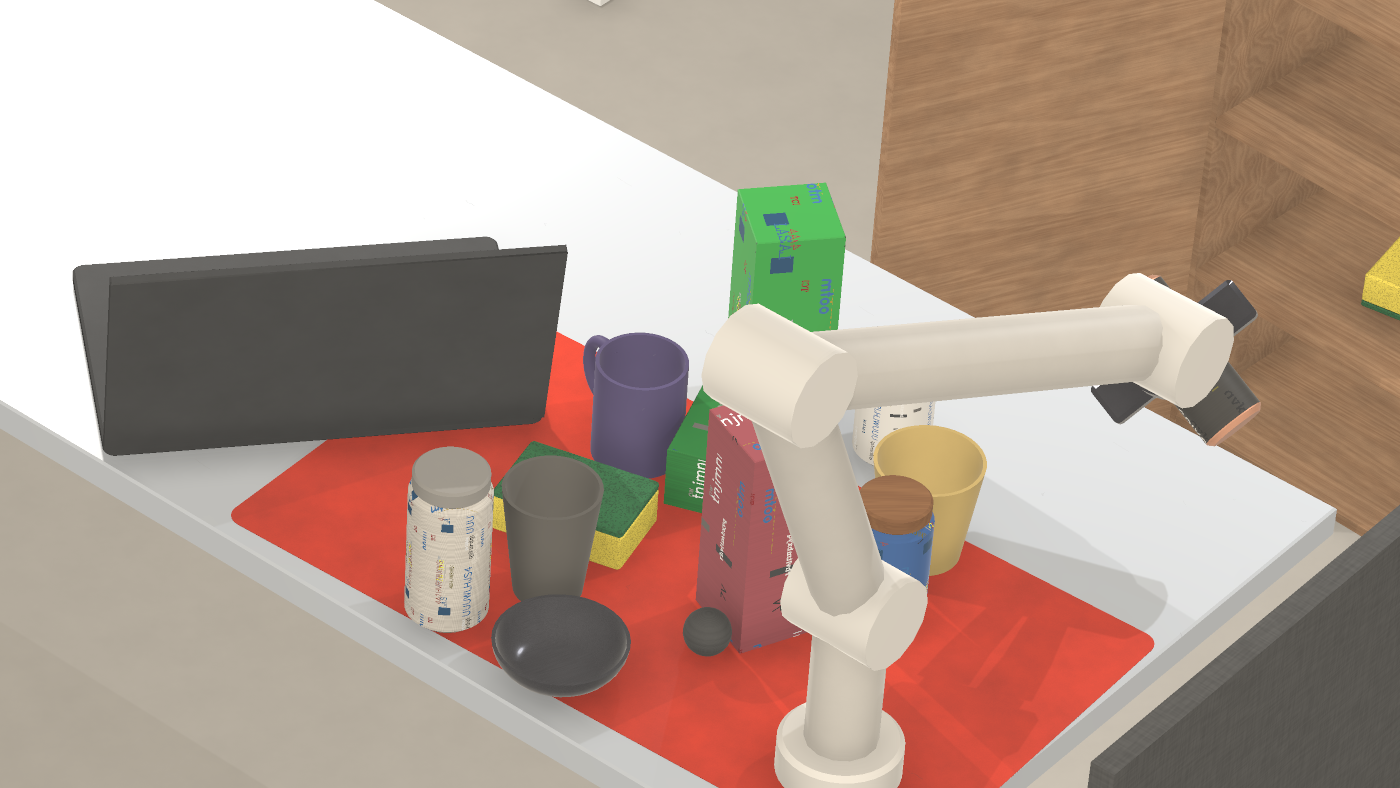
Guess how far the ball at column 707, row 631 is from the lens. 444 cm.
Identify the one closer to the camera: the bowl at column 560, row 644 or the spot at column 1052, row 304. The bowl at column 560, row 644.
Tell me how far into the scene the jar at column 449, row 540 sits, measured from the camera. 440 cm.
